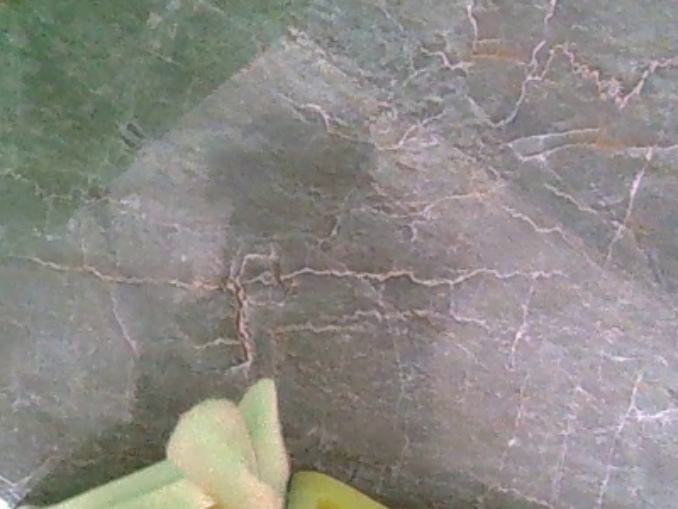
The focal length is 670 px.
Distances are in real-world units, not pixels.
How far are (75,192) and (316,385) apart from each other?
54mm

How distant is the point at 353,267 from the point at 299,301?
11mm

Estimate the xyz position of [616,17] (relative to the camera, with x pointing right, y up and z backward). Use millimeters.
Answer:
(45, 38, -115)

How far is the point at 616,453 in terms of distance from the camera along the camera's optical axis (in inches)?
4.86

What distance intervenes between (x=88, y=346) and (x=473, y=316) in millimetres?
68

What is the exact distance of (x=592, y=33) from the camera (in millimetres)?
115

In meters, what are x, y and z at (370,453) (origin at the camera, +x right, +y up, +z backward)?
(0.005, -0.036, -0.120)

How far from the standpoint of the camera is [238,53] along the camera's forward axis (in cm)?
11.0

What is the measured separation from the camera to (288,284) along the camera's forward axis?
11.5 cm

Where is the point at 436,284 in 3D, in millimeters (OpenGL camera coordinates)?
(16, -5, -117)

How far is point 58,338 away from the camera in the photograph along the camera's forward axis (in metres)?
0.113

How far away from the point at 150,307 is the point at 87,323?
0.012 m

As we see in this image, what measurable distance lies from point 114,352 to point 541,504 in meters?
0.082

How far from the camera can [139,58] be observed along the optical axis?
109mm

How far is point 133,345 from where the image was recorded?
114mm

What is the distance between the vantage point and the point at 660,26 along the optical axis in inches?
4.54

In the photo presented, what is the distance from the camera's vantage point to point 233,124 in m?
0.111

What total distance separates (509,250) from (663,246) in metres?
0.026
